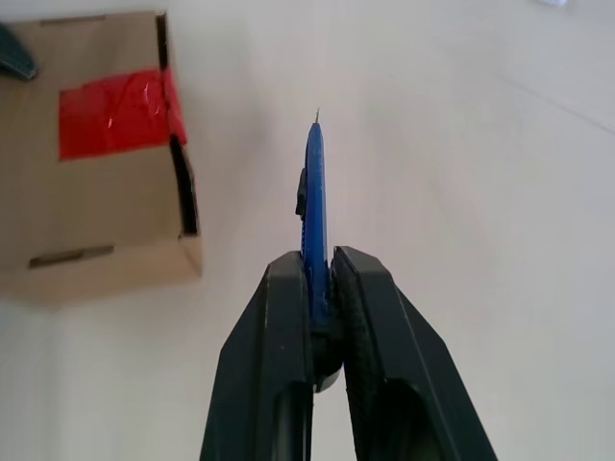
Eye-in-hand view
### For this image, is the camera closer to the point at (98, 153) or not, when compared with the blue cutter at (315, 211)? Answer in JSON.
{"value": false}

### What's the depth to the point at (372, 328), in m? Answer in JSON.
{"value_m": 0.06}

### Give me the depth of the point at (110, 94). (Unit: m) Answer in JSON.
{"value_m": 0.20}

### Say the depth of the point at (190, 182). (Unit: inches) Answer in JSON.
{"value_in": 7}

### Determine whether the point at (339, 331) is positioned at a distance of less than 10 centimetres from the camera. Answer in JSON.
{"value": true}

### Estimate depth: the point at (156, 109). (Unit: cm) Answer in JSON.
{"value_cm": 20}

